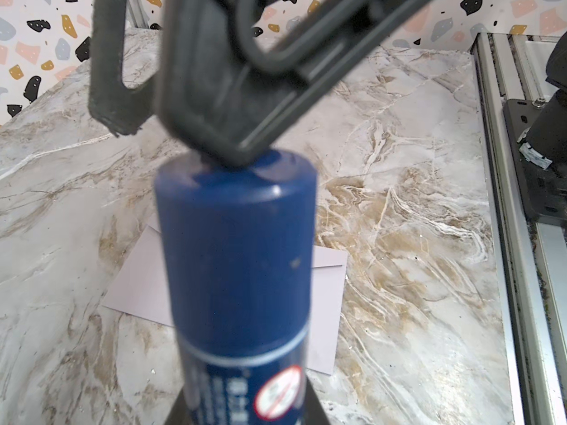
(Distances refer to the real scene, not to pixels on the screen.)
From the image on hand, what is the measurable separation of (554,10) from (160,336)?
2.445 ft

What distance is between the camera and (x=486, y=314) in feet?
0.911

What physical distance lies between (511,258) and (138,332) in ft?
1.173

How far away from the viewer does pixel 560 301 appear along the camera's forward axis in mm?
287

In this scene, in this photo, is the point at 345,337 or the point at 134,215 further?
the point at 134,215

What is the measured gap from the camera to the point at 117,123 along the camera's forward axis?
0.343ft

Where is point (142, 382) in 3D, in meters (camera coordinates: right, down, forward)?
(-0.116, 0.131, 0.235)

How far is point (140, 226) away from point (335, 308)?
226mm

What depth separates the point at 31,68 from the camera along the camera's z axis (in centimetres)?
51.1

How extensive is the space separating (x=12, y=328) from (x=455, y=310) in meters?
0.405

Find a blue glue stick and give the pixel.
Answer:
[236, 263]

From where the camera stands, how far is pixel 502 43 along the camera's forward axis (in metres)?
0.571

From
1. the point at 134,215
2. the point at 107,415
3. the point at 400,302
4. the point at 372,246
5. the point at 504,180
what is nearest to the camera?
the point at 107,415

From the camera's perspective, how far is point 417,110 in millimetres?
458

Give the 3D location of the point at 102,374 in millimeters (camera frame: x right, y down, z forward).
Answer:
(-153, 128, 238)

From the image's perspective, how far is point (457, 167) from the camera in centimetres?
38.8

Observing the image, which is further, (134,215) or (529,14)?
(529,14)

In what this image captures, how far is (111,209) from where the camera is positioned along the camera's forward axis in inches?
13.65
